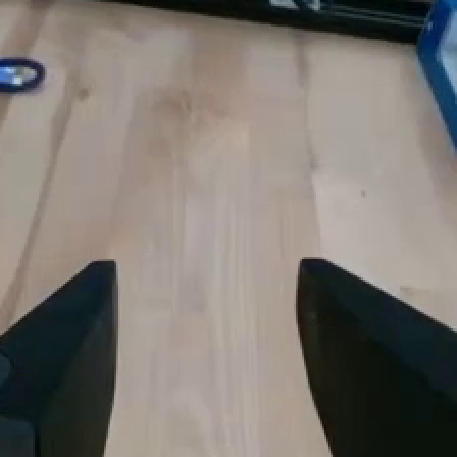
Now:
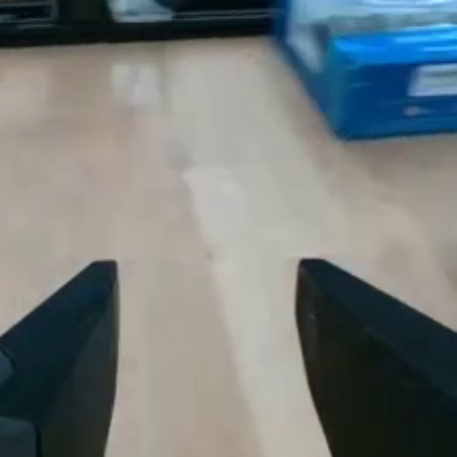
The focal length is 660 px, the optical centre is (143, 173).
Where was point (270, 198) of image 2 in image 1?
[391, 222]
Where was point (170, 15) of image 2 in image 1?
[318, 5]
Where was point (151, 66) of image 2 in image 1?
[291, 54]
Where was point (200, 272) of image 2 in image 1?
hidden
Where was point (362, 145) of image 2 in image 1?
out of view
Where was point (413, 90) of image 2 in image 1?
out of view
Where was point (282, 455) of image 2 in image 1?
out of view
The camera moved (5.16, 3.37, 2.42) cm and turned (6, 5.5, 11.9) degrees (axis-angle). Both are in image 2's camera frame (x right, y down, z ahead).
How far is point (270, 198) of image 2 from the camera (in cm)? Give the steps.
In image 1: (391, 222)
Lens distortion: small
With the camera's turn undone = (391, 222) rotated by (-6, -5.5, -11.9) degrees = (335, 244)
Parallax in x = 335 - 270 = 65 px
Pixels from centre = 335 - 143 = 192 px
Depth = (focal length * move right - pixels from centre * move ahead) / parallax = (660 * 5.16 - 192 * 2.42) / 65 = (3405.6 - 464.64) / 65 = 2940.96 / 65 = 45.2 cm
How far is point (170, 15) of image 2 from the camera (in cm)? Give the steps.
In image 1: (318, 5)
Lens distortion: small
With the camera's turn undone = (318, 5) rotated by (-6, -5.5, -11.9) degrees = (219, 54)
Parallax in x = 219 - 170 = 49 px
Pixels from centre = 219 - 143 = 76 px
Depth = (focal length * move right - pixels from centre * move ahead) / parallax = (660 * 5.16 - 76 * 2.42) / 49 = (3405.6 - 183.92) / 49 = 3221.68 / 49 = 65.7 cm
